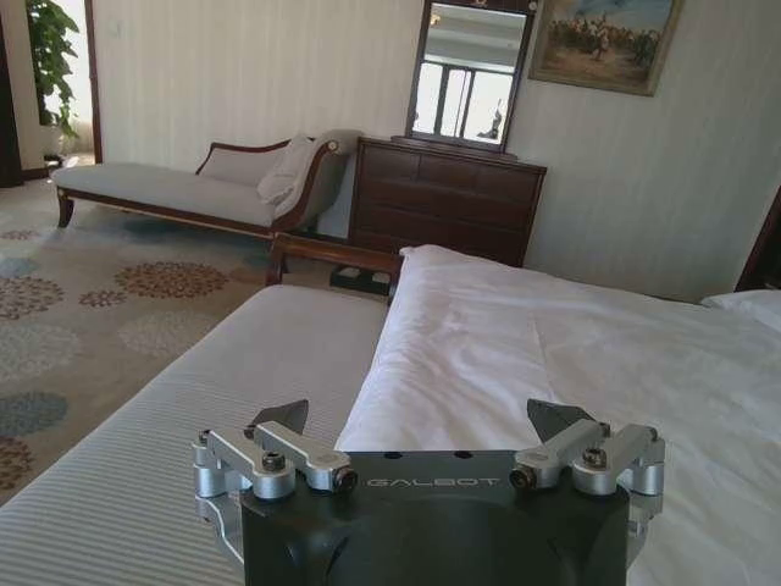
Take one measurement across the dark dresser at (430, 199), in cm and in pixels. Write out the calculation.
Actual size ≈ 112.5 cm
Opposite edges: (356, 191), (534, 211)
Size in the image = √((534 − 356)² + (211 − 191)²) = 179 px
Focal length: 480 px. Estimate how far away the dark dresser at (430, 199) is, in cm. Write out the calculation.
Distance = focal length × actual size / size in the image = 480 × 112.5 / 179 = 301.7 cm
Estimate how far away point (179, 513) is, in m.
0.711
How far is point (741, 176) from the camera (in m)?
3.166
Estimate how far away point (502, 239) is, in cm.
305.8
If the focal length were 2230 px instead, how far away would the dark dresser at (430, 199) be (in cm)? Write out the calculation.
Distance = focal length × actual size / size in the image = 2230 × 112.5 / 179 = 1401.5 cm
